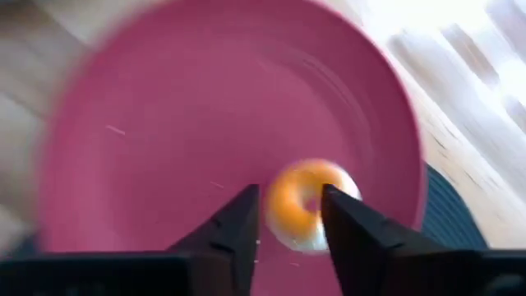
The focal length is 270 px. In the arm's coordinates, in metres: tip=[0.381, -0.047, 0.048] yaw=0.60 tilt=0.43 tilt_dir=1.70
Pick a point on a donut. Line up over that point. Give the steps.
Donut: pixel (294, 223)
Where the gripper would land: (279, 187)
Offset right in the image ≈ 0.006 m
Offset up in the image ≈ -0.016 m
Image right, in the arm's axes = (cos(yaw), sin(yaw)) = (cos(0.60), sin(0.60)) = (0.825, 0.565)
Image up, in the arm's axes = (-sin(yaw), cos(yaw)) = (-0.565, 0.825)
Move = offset right × image right + offset up × image up = 0.006 × (0.825, 0.565) + (-0.016) × (-0.565, 0.825) = (0.014, -0.010) m
Target = tip + move = (0.381, -0.047) + (0.014, -0.010) = (0.395, -0.057) m
Distance to move = √(0.014² + (-0.010)²) = 0.017 m
Lined up already (within 0.02 m)? 0.017 < 0.02, so yes
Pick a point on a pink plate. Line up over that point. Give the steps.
Pink plate: pixel (234, 87)
Where the gripper would land: (279, 187)
Offset right in the image ≈ -0.020 m
Offset up in the image ≈ 0.056 m
Image right, in the arm's axes = (cos(yaw), sin(yaw)) = (cos(0.60), sin(0.60)) = (0.825, 0.565)
Image up, in the arm's axes = (-sin(yaw), cos(yaw)) = (-0.565, 0.825)
Move = offset right × image right + offset up × image up = -0.020 × (0.825, 0.565) + 0.056 × (-0.565, 0.825) = (-0.048, 0.035) m
Target = tip + move = (0.381, -0.047) + (-0.048, 0.035) = (0.333, -0.012) m
Distance to move = √((-0.048)² + 0.035²) = 0.059 m
Lined up already (within 0.02 m)? 0.059 ≥ 0.02, so no
